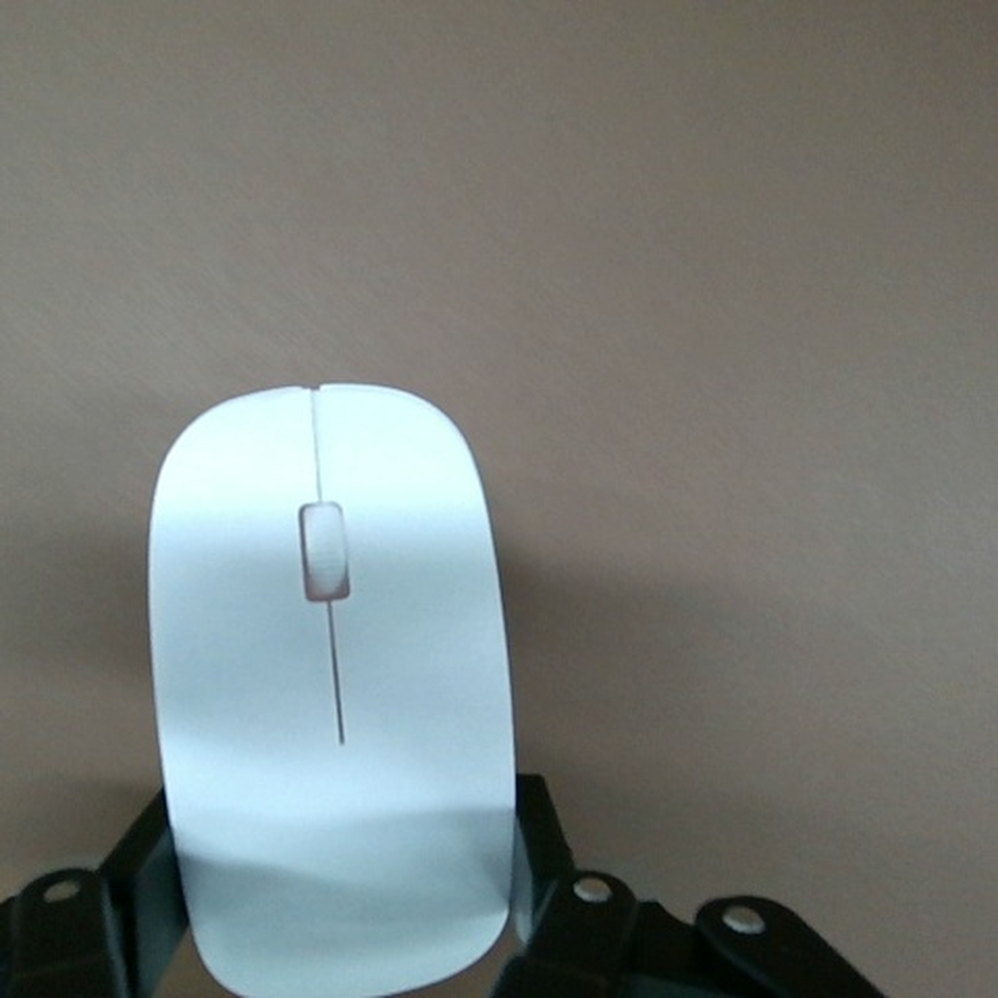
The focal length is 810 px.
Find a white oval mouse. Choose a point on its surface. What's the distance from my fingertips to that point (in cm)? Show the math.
Where the fingertips would meet: at (355, 812), depth ≈ 16.4 cm
White oval mouse: at (331, 674), depth ≈ 13.1 cm
Ahead = object depth - fingertip depth = 13.1 - 16.4 = -3.3 cm
Right of the fingertips ≈ -0.2 cm
Down from the fingertips ≈ -3.5 cm
Distance = √(ahead² + right² + down²) = √((-3.3)² + (-0.2)² + (-3.5)²) = 4.8 cm
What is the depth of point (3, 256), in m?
0.170
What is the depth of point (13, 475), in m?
0.173
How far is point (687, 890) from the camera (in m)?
0.196
